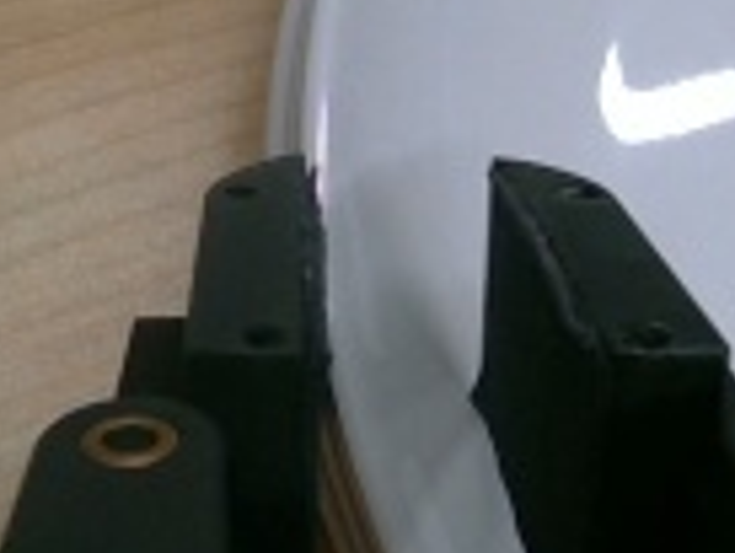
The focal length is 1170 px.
Roughly how far is pixel (372, 131) from pixel (630, 99) in the actual scene, in m? Leave out the unit.
Answer: 0.047
I want to know how far pixel (115, 308) is from pixel (24, 51). Measure in m. Leave out the unit.
Answer: 0.035
In this picture, how far from the camera is pixel (630, 99), in m? Leave out the unit.
Answer: 0.147
Which of these is closer to the viewer: pixel (533, 179) or pixel (24, 51)?
Answer: pixel (533, 179)
What depth would a depth sensor at the camera report for pixel (372, 131), in m? Leave out the unit.
Answer: 0.114
How far from the camera would you say pixel (115, 308) is, in m? Leave out the unit.
Answer: 0.132
Between pixel (324, 217) and pixel (700, 163), which is further from where the shot was taken?
Answer: pixel (700, 163)
